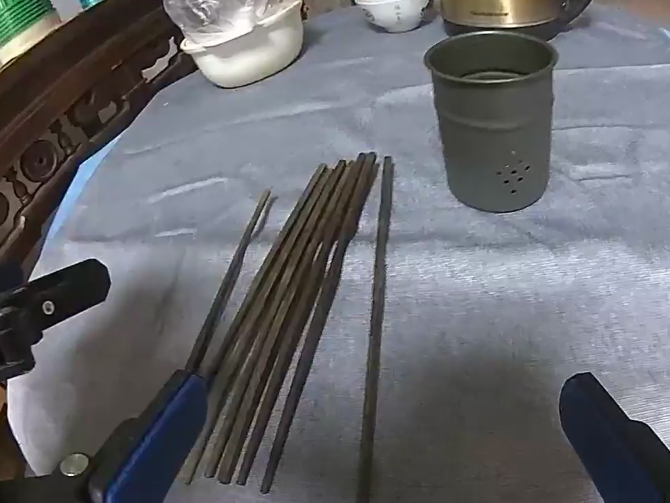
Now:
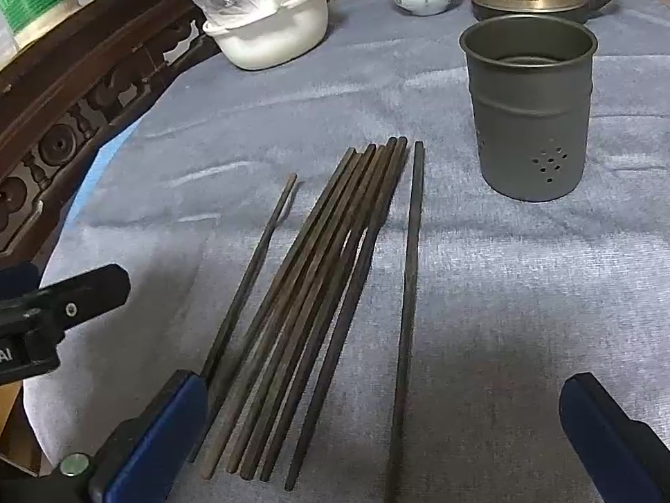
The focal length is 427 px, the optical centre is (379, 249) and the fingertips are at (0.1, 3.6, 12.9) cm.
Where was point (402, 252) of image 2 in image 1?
[371, 263]
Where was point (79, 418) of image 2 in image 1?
[61, 428]
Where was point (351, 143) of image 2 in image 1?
[323, 159]
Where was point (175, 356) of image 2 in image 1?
[154, 367]
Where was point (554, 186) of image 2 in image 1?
[518, 197]
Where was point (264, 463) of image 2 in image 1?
[240, 468]
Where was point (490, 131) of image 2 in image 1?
[454, 146]
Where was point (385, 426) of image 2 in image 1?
[355, 430]
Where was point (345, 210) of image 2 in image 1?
[316, 224]
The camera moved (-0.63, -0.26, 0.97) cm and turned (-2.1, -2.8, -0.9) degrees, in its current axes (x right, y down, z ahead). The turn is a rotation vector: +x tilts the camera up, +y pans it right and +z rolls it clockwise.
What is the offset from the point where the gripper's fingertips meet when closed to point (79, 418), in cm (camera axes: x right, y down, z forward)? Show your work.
Match in image 1: (61, 428)
Lens distortion: too large to triangulate
Depth ≈ 23.2 cm
Right of the camera ≈ -21.6 cm
Down from the camera ≈ 12.2 cm
From the fingertips = (right, down, depth) - fingertips = (-21.6, 12.2, 23.2) - (0.1, 3.6, 12.9) = (-21.7, 8.6, 10.3) cm
Between the fingers? no
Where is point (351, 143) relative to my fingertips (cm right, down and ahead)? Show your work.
Match in image 1: (323, 159)
Lens distortion: small
Corrected for the turn = (323, 159) rotated by (2.1, 2.8, 0.9) degrees = (345, 142)
Parallax in x = 345 - 351 = -6 px, too small to triangulate
Depth ≈ 35.5 cm
Right of the camera ≈ -2.4 cm
Down from the camera ≈ -9.0 cm
From the fingertips = (right, down, depth) - fingertips = (-2.4, -9.0, 35.5) - (0.1, 3.6, 12.9) = (-2.5, -12.6, 22.6) cm
Between the fingers? no
